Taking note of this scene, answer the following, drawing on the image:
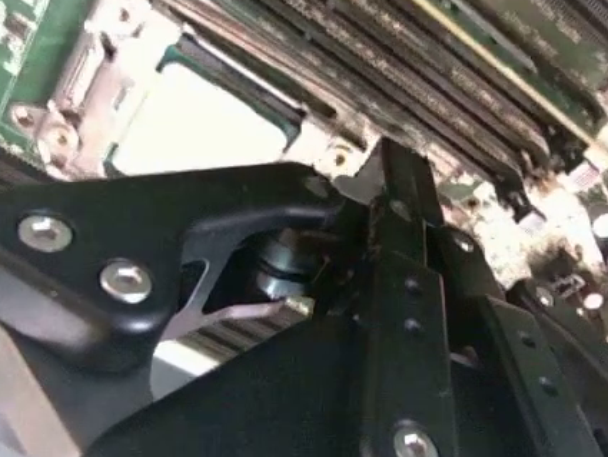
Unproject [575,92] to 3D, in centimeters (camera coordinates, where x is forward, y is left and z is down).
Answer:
(14.9, -7.5, -3.8)

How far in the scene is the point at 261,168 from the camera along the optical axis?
0.358 feet

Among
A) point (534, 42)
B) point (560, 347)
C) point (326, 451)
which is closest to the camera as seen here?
point (326, 451)

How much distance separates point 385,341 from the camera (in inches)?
3.04

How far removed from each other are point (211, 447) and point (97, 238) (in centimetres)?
3.2

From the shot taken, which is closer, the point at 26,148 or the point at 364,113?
the point at 364,113

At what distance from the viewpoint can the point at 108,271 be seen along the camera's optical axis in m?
0.074

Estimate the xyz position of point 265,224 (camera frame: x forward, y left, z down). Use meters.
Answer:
(0.101, 0.007, -0.001)

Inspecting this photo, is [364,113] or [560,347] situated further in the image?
[364,113]

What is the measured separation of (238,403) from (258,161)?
4.36 inches

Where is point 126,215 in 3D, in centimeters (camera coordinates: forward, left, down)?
(8.4, 2.5, -0.2)

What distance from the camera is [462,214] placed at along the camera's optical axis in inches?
7.22

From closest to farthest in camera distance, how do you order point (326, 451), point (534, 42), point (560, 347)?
point (326, 451) → point (560, 347) → point (534, 42)

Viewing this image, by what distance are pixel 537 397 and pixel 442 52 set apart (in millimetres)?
99

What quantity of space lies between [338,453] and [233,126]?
0.378 ft

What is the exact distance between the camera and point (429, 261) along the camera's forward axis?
0.117 meters

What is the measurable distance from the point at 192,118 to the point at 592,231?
0.128 metres

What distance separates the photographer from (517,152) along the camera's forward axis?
162mm

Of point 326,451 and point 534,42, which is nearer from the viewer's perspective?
point 326,451

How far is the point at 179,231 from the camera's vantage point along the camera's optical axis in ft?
0.281

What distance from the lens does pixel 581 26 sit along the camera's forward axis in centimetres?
13.4

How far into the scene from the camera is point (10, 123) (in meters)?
0.184

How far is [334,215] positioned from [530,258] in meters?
0.109
